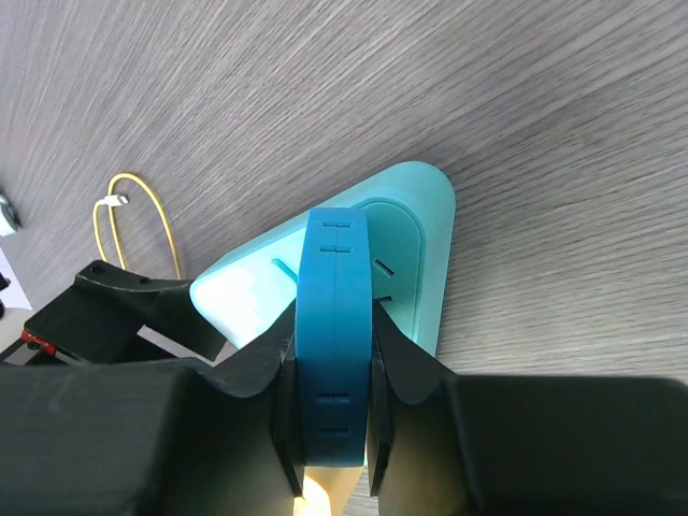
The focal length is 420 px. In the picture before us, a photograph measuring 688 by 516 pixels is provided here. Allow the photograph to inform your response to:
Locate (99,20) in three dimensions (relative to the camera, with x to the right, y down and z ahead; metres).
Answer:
(-0.162, -0.155, 0.274)

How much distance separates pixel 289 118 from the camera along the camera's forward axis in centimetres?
20.4

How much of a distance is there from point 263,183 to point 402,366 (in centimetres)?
16.9

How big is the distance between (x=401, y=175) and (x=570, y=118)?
5.7 centimetres

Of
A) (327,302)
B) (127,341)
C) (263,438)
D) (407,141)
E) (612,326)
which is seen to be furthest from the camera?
(127,341)

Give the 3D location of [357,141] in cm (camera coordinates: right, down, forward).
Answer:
(0.5, -5.1, 18.5)

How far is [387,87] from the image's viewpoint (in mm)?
168

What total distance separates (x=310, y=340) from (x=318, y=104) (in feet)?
0.430

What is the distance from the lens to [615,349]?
14.9cm

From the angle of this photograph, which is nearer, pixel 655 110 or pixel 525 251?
pixel 655 110

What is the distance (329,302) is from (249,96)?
15.8 centimetres

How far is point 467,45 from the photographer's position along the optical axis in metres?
0.145

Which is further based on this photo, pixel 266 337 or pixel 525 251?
pixel 525 251

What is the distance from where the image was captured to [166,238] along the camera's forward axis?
0.317 metres

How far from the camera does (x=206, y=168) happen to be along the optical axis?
0.257 m

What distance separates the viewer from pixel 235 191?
0.248 meters

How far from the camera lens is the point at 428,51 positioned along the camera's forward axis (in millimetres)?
154
